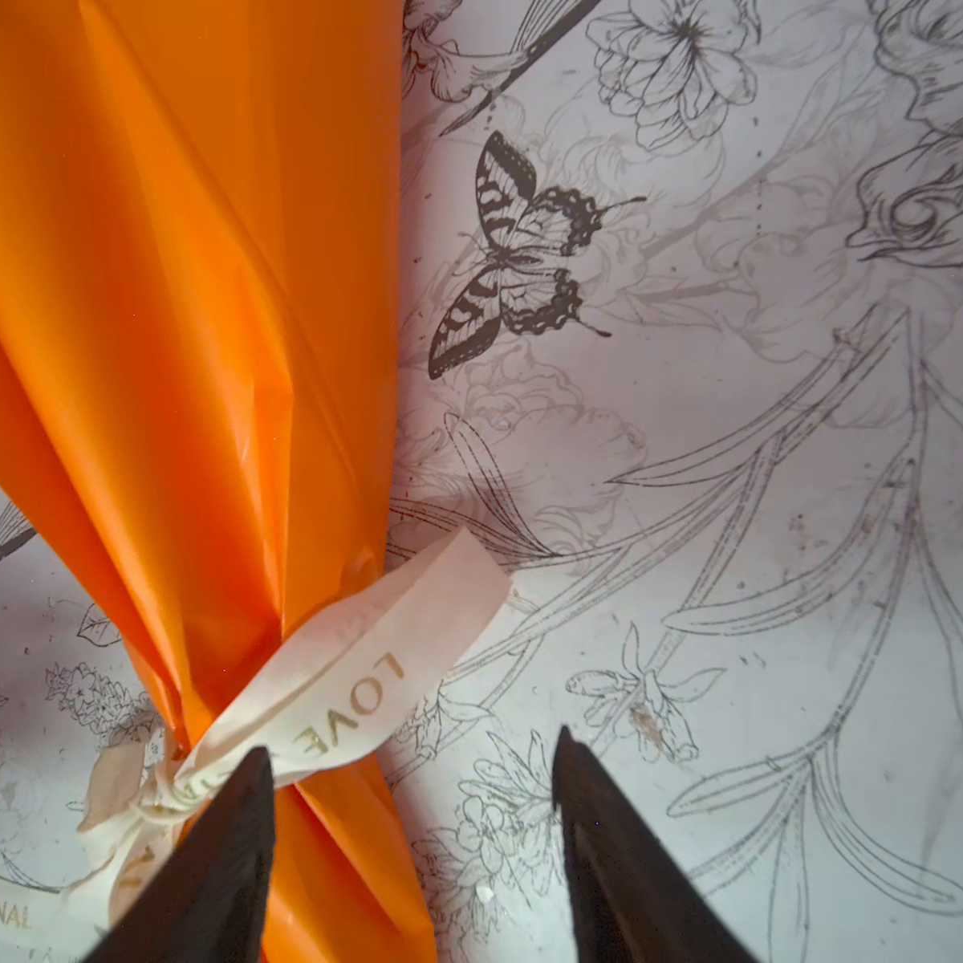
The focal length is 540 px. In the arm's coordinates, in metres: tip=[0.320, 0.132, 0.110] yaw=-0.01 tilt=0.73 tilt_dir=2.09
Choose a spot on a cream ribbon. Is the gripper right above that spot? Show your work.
Cream ribbon: pixel (356, 675)
Going straight down, the gripper lands at: (530, 668)
Error right in the image ≈ -0.035 m
Error up in the image ≈ 0.007 m
Image right, in the arm's axes = (cos(yaw), sin(yaw)) = (cos(-0.01), sin(-0.01)) = (1.000, -0.010)
Image up, in the arm's axes = (-sin(yaw), cos(yaw)) = (0.010, 1.000)
Move = error right × image right + error up × image up = -0.035 × (1.000, -0.010) + 0.007 × (0.010, 1.000) = (-0.035, 0.007) m
Goal = tip + move = (0.320, 0.132) + (-0.035, 0.007) = (0.285, 0.139) m
Length of the move = √((-0.035)² + 0.007²) = 0.036 m
Lined up (within 0.02 m)? 0.036 ≥ 0.02, so no
